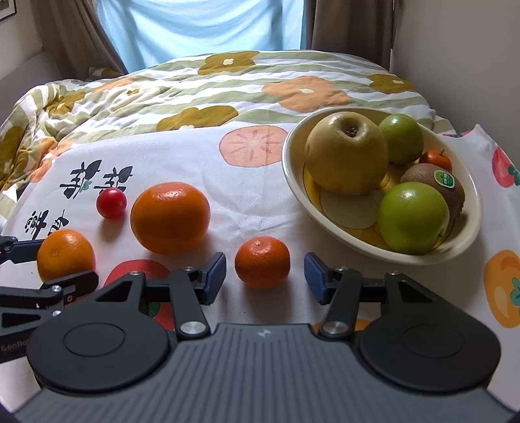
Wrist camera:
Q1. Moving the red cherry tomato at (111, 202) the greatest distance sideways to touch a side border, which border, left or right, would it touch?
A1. right

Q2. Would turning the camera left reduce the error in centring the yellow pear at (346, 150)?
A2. no

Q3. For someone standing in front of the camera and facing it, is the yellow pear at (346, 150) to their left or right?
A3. left

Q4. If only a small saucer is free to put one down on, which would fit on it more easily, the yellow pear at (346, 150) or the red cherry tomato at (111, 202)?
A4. the red cherry tomato

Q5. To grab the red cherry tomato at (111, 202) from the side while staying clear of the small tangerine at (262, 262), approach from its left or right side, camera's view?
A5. left

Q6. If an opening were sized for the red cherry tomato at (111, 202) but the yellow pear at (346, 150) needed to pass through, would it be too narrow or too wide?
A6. too narrow

